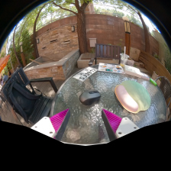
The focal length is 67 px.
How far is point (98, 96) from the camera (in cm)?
27.1
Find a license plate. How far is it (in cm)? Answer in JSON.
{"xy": [84, 73], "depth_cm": 44.8}
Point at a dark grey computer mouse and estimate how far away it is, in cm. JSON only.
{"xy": [90, 97], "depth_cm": 25.5}
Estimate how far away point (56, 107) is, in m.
0.253
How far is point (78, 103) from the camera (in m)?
0.270
